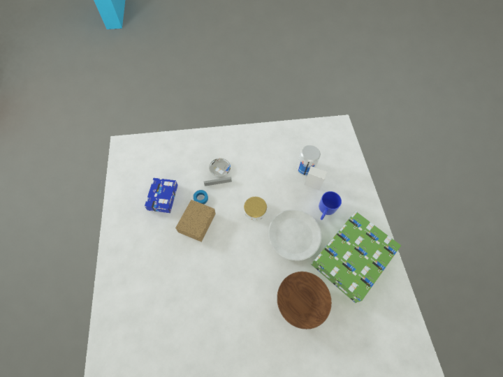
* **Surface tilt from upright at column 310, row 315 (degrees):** 54
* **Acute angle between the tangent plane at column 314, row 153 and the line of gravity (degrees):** 90
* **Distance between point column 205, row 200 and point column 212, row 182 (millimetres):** 77
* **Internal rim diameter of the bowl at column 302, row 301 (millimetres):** 164
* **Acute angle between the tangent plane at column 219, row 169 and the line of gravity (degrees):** 90
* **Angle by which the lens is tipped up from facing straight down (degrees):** 28
